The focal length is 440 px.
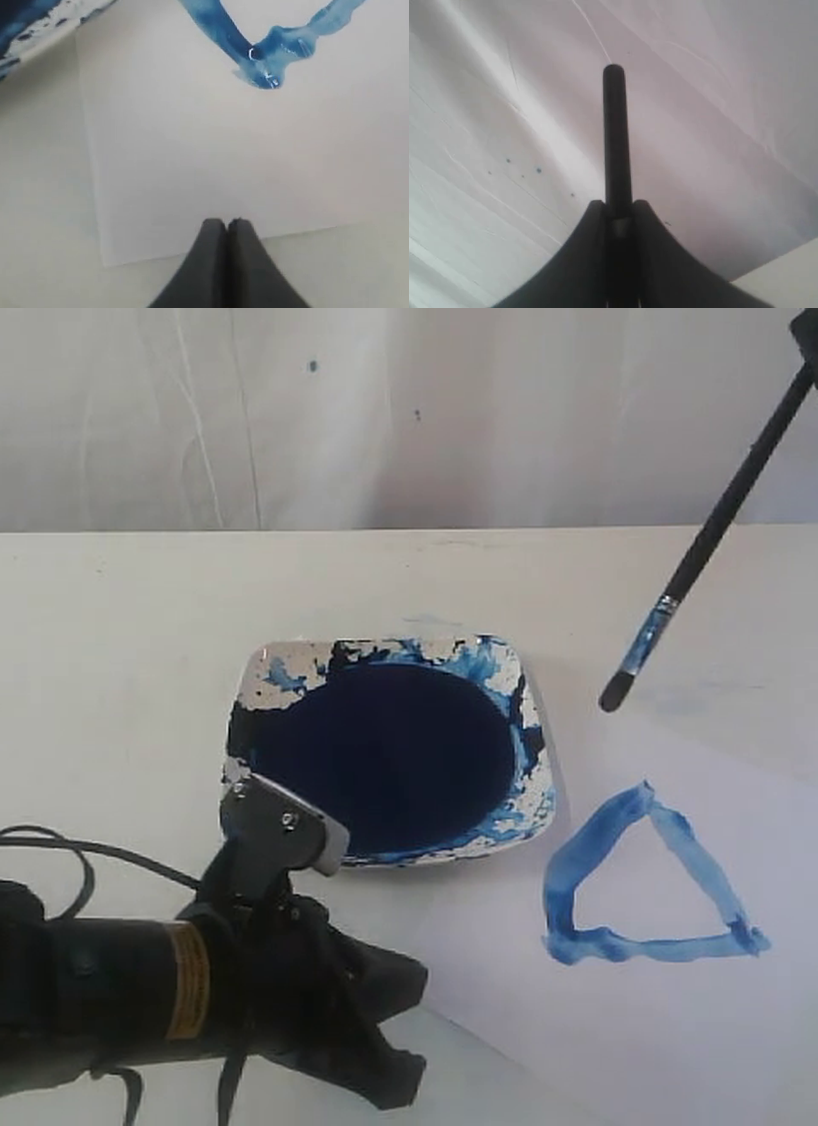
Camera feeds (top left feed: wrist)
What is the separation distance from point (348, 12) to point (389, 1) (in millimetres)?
35

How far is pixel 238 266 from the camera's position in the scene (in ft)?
0.300

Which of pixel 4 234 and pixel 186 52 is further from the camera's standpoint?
pixel 186 52

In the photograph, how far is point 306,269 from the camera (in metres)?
0.166

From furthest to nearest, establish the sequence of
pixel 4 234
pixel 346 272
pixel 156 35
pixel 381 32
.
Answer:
pixel 381 32
pixel 156 35
pixel 346 272
pixel 4 234

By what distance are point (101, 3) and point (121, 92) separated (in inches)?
1.36

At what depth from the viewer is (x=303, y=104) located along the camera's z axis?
20.3 centimetres

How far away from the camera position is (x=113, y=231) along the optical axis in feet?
0.496

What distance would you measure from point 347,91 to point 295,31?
0.041 metres

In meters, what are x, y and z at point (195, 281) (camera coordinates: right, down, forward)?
(-0.002, 0.024, 0.086)

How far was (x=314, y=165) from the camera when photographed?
0.620ft

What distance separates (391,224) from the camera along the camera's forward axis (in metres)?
0.187

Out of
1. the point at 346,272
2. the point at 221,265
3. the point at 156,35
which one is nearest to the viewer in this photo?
the point at 221,265

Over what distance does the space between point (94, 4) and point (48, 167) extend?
0.061 m

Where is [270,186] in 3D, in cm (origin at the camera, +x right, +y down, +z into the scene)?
(2.7, 1.3, 17.7)

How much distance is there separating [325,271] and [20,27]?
0.143 metres

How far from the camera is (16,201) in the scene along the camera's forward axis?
146 millimetres

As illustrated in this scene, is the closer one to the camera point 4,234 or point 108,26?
point 4,234

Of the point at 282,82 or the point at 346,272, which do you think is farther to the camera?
the point at 282,82

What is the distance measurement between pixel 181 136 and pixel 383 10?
0.158 meters

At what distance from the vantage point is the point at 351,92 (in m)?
0.215

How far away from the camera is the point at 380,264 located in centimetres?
17.7

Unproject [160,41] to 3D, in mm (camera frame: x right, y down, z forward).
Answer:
(-19, -50, 195)
